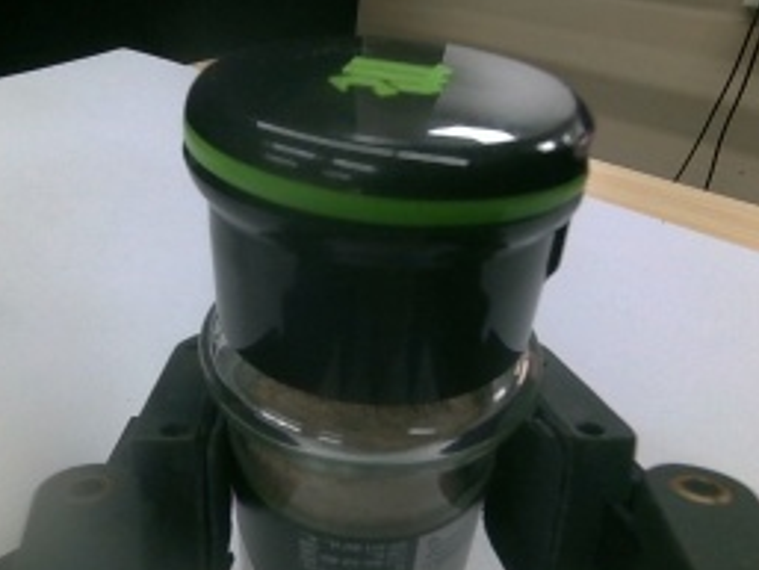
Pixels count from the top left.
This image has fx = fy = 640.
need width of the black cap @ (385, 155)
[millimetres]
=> ~29 millimetres
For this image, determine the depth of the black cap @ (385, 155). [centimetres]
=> ~4.6 centimetres
